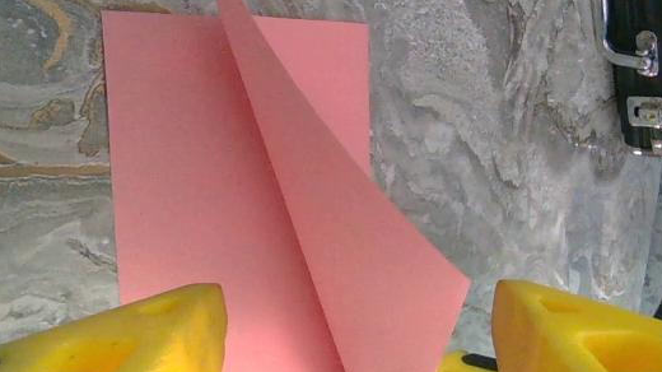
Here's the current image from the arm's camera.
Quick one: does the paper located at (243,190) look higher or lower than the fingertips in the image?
Higher
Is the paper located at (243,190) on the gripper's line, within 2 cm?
No
